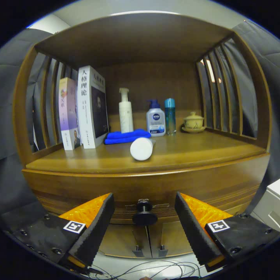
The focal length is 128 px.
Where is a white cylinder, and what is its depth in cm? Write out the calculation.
Position in the image: (142, 148)
Opposite edges: (130, 146), (152, 151)
Size in pixels = sqrt((152 - 130)**2 + (151 - 146)**2) = 23 px
Physical size ~ 3.7 cm
Distance = focal length * physical size / size in pixels = 128 * 3.7 / 23 = 20.6 cm
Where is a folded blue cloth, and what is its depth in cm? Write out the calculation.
Position in the image: (126, 136)
Opposite edges: (105, 138), (150, 134)
Size in pixels = sqrt((150 - 105)**2 + (138 - 134)**2) = 45 px
Physical size ~ 13.2 cm
Distance = focal length * physical size / size in pixels = 128 * 13.2 / 45 = 37.5 cm
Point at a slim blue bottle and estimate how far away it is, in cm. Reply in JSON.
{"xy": [170, 116], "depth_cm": 41.5}
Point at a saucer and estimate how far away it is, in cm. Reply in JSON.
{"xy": [193, 130], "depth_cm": 42.1}
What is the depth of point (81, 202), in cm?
19.0
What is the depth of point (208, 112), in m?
0.46
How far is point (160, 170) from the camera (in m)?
0.19
